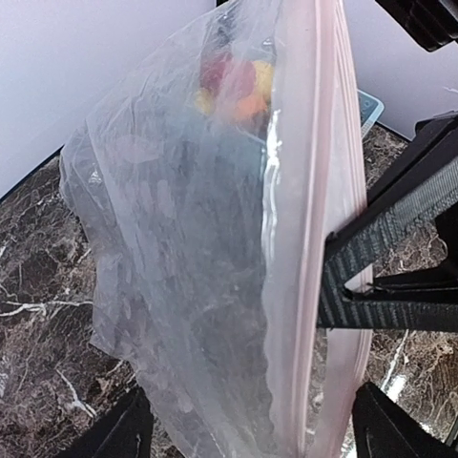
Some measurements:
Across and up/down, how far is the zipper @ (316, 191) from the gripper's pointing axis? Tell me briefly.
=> Move 0.6 inches right and 2.5 inches up.
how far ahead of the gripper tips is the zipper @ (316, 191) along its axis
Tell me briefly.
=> Around 0.4 inches to go.
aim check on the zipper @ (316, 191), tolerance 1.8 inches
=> No.
